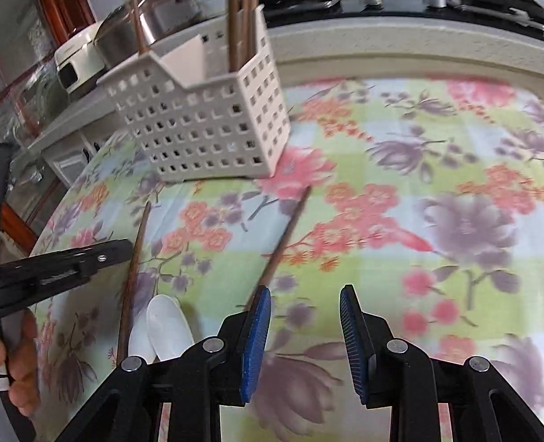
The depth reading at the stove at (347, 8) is 13.9 inches.
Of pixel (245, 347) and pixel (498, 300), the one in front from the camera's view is pixel (245, 347).
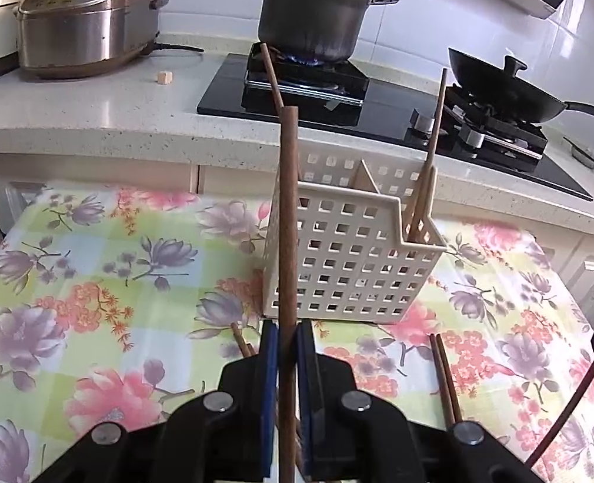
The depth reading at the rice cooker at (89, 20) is 17.6 inches.
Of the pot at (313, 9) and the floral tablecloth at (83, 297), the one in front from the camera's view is the floral tablecloth.
